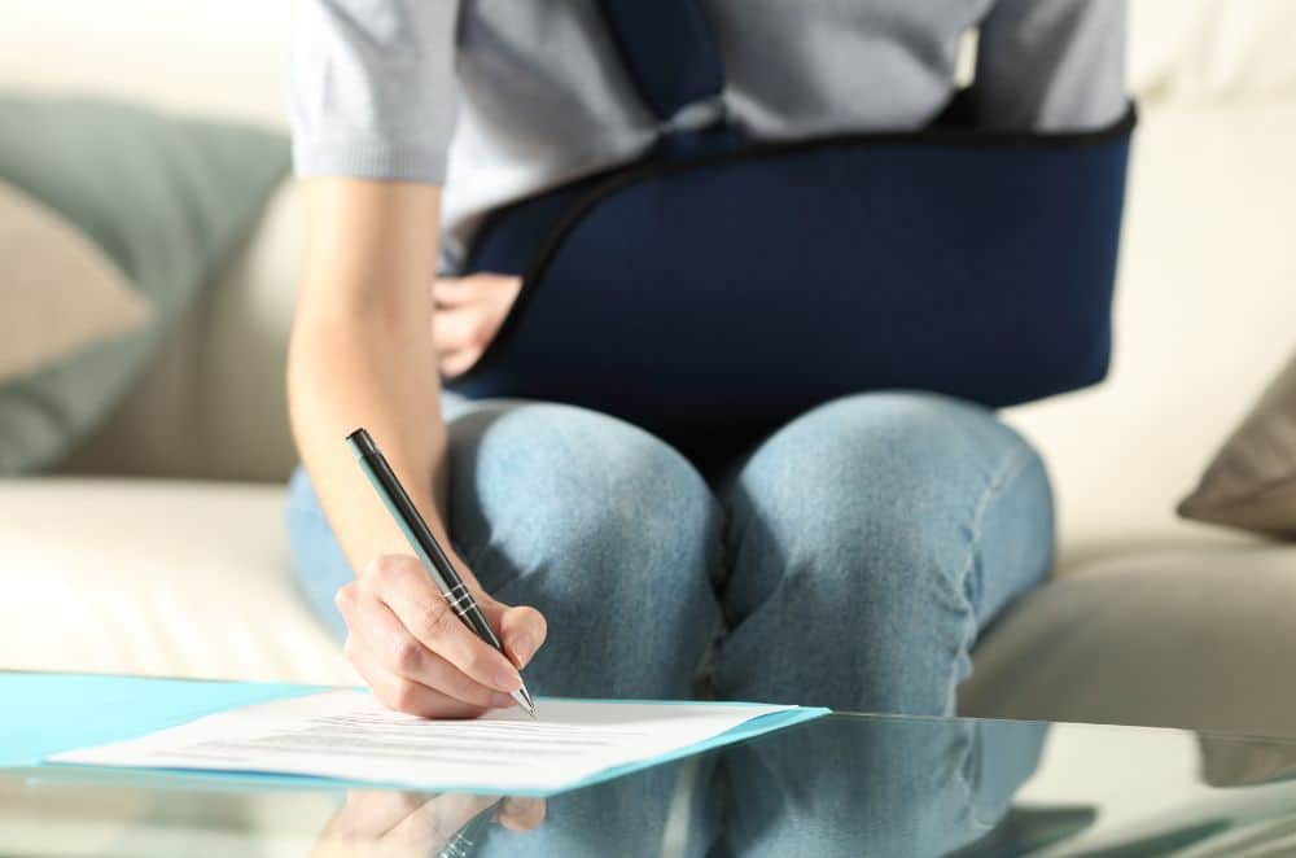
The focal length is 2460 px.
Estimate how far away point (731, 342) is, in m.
1.364
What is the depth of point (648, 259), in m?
1.343
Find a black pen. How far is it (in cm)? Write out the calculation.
Pixel: (427, 546)
Endpoints: (354, 432), (533, 717)
Size in the image = √((533 − 354)² + (717 − 432)²) = 337 px
Real size ≈ 14.5 cm
Distance from the camera = focal length × real size ÷ size in the image = 2460 × 14.5 ÷ 337 = 105.8 cm
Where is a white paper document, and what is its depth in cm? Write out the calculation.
Pixel: (429, 743)
Endpoints: (51, 758), (792, 707)
Size in the image = √((792 − 51)² + (758 − 707)²) = 743 px
Real size ≈ 29.1 cm
Distance from the camera = focal length × real size ÷ size in the image = 2460 × 29.1 ÷ 743 = 96.3 cm
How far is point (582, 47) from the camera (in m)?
1.379
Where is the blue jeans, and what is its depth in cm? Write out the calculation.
Pixel: (739, 548)
Endpoints: (293, 538), (1050, 554)
Size in the image = √((1050 − 293)² + (554 − 538)²) = 757 px
Real size ≈ 36.5 cm
Distance from the camera = focal length × real size ÷ size in the image = 2460 × 36.5 ÷ 757 = 118.6 cm
